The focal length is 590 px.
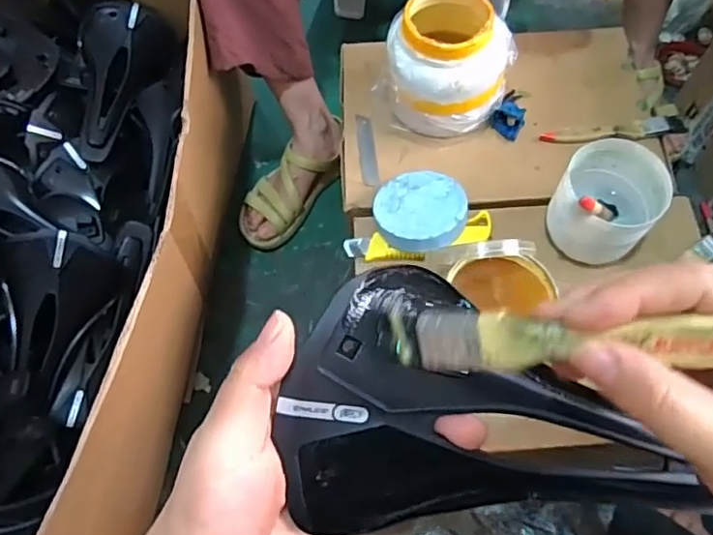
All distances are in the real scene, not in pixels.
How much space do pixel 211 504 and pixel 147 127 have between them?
2.219ft

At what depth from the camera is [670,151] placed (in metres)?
0.87

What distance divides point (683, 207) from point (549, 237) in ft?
0.47

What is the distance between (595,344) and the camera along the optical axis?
0.678 feet

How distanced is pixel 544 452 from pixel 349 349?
0.32 meters

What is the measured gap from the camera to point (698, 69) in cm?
83.9

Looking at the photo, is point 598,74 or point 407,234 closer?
point 407,234

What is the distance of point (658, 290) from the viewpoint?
0.20 meters

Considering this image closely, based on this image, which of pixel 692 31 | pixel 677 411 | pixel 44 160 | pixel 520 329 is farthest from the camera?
pixel 692 31

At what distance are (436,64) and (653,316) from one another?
1.424ft

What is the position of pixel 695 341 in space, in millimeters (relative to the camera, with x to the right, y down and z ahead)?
(114, 24, 196)

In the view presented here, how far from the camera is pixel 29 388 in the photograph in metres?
0.67

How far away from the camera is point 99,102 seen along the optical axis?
799 mm

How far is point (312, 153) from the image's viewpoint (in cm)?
84.4

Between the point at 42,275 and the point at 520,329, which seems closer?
the point at 520,329

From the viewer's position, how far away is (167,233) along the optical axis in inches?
22.17

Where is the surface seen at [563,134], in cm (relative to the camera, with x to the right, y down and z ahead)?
(23.2, -14.9, 63.8)

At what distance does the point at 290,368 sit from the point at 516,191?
0.44 m

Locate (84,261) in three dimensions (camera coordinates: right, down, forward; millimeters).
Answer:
(-310, -9, 687)

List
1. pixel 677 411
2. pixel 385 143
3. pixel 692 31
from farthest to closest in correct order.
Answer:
pixel 692 31 → pixel 385 143 → pixel 677 411

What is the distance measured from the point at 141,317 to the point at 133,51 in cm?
45.9

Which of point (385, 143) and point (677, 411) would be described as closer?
point (677, 411)

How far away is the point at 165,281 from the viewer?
580 mm
